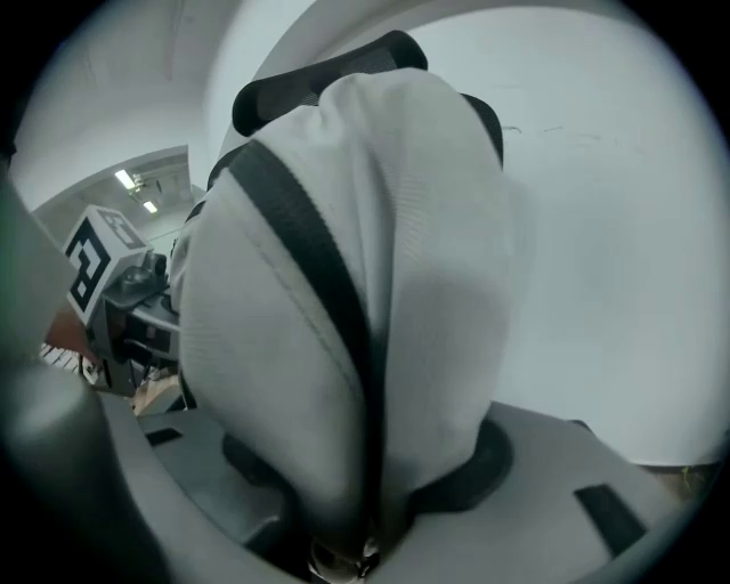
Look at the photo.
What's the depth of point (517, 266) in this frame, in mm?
I'd say 275 mm.
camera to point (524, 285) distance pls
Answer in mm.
Roughly 279 mm.
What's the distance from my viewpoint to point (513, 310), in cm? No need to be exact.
The camera is 29 cm from point (513, 310).
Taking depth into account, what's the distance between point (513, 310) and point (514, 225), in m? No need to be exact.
0.17 m
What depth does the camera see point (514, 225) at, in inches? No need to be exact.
Close to 10 in.
